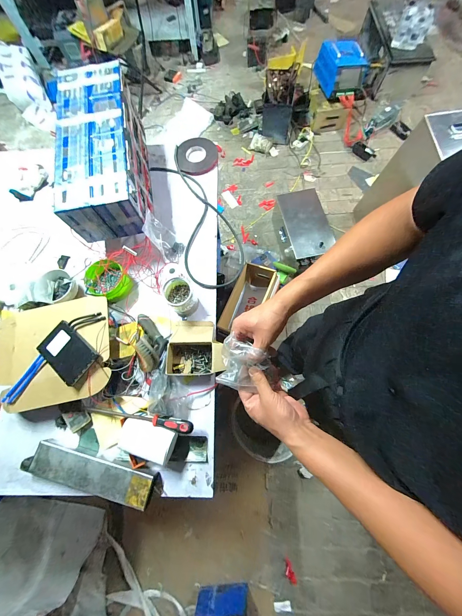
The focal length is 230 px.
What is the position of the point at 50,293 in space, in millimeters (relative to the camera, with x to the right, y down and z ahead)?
(-552, -44, 709)

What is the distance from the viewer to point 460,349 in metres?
0.204

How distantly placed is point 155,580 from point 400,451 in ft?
4.953

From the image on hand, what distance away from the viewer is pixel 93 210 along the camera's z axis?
612mm

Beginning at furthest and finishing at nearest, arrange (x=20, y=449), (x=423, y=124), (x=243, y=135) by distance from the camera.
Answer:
1. (x=243, y=135)
2. (x=423, y=124)
3. (x=20, y=449)

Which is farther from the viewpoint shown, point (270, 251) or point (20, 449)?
point (270, 251)

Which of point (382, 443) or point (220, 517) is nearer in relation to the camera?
point (382, 443)

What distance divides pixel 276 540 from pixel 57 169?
177.2 cm

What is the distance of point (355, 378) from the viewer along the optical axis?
1.030 feet

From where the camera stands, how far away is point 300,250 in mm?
1310

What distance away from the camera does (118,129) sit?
66.7cm

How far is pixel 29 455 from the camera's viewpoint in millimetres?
620

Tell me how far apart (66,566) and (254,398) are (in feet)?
4.691

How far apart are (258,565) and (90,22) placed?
351.3cm

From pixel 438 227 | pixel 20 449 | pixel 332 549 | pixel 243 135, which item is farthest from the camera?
pixel 243 135

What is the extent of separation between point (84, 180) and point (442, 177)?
752mm

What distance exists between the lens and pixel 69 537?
1.136 m

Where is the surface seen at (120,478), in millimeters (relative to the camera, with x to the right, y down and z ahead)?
(-278, 427, 582)

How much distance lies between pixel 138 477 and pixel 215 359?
350 millimetres

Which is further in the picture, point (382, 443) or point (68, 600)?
point (68, 600)

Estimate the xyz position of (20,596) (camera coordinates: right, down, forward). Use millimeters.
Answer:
(-869, 1195, 961)

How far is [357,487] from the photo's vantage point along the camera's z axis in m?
0.310

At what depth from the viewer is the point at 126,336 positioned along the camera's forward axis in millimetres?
657
